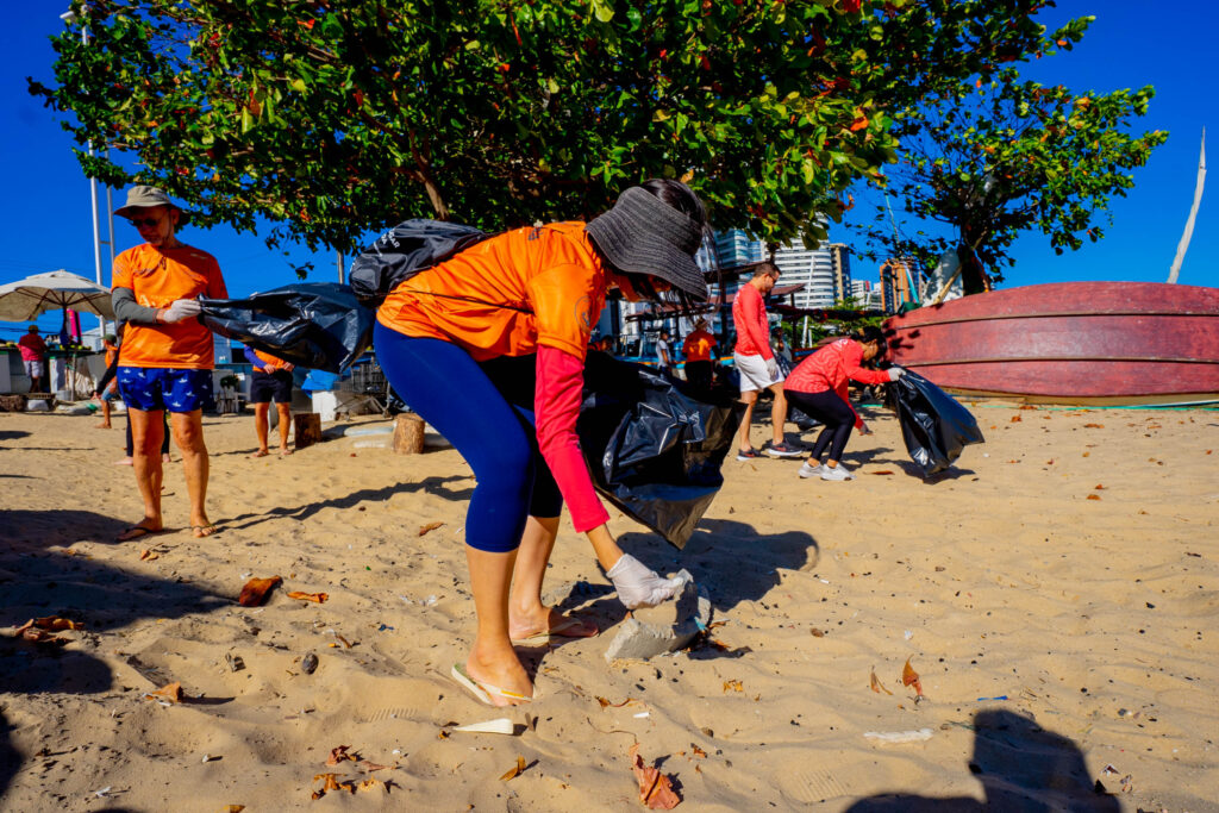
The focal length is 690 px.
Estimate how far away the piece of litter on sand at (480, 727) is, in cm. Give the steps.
Endpoints: (451, 728), (515, 728)
Physical size ~ 17.7 cm
Apparent size = 515 - 451 = 64 px
Distance from the camera = focal length * physical size / apparent size = 690 * 17.7 / 64 = 190.8 cm
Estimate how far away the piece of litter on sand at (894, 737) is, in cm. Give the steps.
Endpoints: (866, 738), (934, 734)
Physical size ~ 19.8 cm
Apparent size = sqrt((934 - 866)**2 + (738 - 734)**2) = 68 px
Distance from the camera = focal length * physical size / apparent size = 690 * 19.8 / 68 = 200.9 cm
